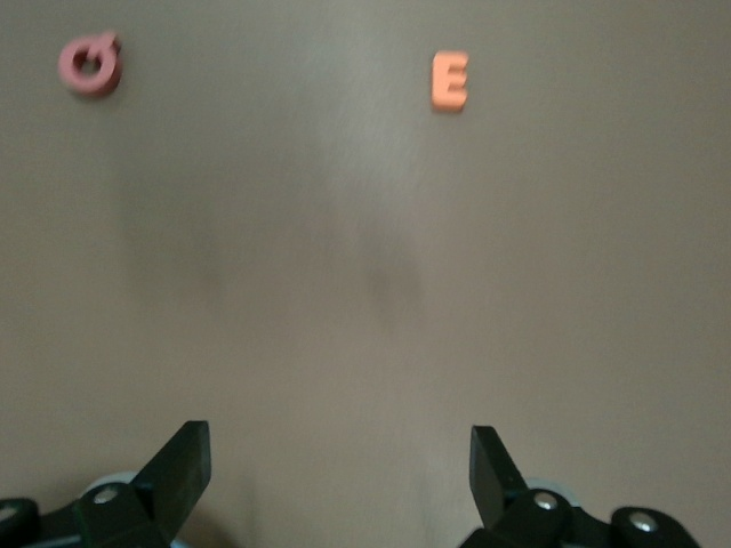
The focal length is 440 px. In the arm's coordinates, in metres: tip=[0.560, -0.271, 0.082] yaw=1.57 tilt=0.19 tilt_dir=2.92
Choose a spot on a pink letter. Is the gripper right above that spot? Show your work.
Pink letter: pixel (99, 48)
Going straight down, the gripper lands at: (344, 404)
Offset right in the image ≈ -0.143 m
Offset up in the image ≈ 0.209 m
Image right, in the arm's axes = (cos(yaw), sin(yaw)) = (cos(1.57), sin(1.57)) = (0.001, 1.000)
Image up, in the arm's axes = (-sin(yaw), cos(yaw)) = (-1.000, 0.001)
Move = offset right × image right + offset up × image up = -0.143 × (0.001, 1.000) + 0.209 × (-1.000, 0.001) = (-0.209, -0.143) m
Target = tip + move = (0.560, -0.271) + (-0.209, -0.143) = (0.351, -0.414) m
Length of the move = √((-0.209)² + (-0.143)²) = 0.253 m
Lined up (within 0.02 m)? 0.253 ≥ 0.02, so no
